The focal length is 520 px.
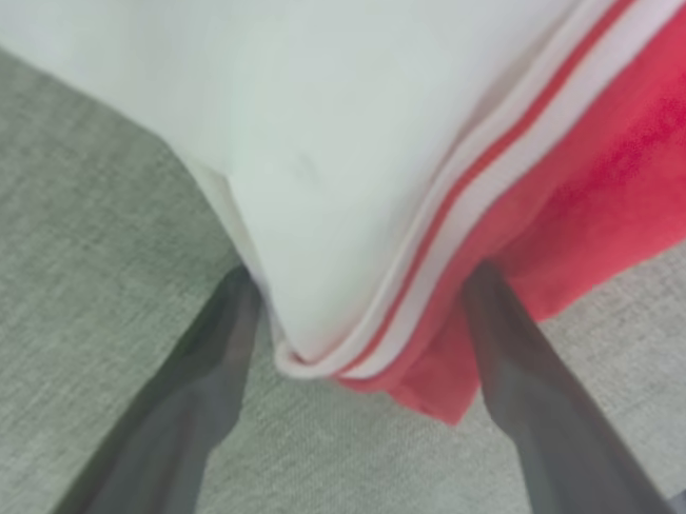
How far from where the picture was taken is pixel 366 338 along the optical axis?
0.10m

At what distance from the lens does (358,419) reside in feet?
0.38

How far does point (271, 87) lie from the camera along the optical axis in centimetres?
7.7

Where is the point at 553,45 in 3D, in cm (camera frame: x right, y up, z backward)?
(3.2, 3.3, -7.6)

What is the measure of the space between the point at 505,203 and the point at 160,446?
6.6 centimetres

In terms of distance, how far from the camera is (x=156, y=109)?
0.255 feet

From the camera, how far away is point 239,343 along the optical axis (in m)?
0.09

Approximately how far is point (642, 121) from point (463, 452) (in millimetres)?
84

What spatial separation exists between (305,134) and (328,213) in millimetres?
14

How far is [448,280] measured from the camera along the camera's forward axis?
97mm

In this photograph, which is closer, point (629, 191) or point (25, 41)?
point (25, 41)

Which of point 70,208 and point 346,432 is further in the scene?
point 346,432

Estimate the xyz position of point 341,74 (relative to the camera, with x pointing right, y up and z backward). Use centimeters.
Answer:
(0.0, 2.7, -7.7)

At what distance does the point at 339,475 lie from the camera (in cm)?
12.4

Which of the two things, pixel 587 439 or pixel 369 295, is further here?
pixel 369 295

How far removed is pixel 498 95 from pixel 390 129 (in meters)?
0.02

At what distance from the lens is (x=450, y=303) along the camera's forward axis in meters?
0.10
